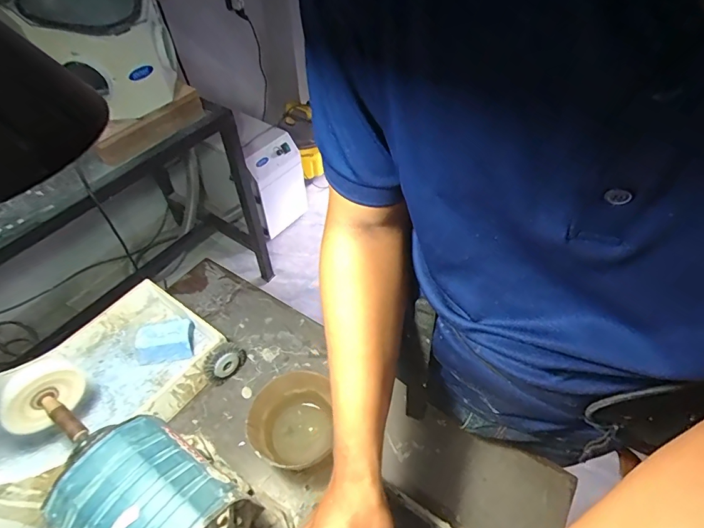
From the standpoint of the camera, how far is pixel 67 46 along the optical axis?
2.786ft

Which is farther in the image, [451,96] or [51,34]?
[51,34]

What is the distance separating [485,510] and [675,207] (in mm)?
466

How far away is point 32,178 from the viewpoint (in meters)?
0.148

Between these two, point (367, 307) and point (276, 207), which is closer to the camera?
point (367, 307)

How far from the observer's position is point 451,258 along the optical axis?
342 mm

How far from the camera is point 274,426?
58.5 cm

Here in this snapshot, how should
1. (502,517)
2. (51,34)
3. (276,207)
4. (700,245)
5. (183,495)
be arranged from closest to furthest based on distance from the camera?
(700,245)
(183,495)
(502,517)
(51,34)
(276,207)

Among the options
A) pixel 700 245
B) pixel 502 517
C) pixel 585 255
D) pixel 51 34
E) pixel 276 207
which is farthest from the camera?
pixel 276 207

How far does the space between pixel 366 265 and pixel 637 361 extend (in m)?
0.234

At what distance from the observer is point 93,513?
14.70 inches

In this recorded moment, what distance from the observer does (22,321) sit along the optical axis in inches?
58.10

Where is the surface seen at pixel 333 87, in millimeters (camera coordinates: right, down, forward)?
(-14, -135, 320)

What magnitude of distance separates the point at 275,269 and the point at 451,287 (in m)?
1.408

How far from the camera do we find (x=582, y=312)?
30.7cm

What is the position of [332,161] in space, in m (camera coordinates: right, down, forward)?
(-0.018, -0.091, 0.373)

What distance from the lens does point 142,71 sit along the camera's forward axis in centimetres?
97.1

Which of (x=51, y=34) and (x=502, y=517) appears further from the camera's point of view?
(x=51, y=34)

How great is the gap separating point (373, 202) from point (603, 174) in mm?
194

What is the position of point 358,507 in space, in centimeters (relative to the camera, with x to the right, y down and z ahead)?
(0.6, 21.5, 37.1)

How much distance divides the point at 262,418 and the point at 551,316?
0.391 meters

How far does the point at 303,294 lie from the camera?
1.642m

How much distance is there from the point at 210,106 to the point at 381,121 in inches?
41.15
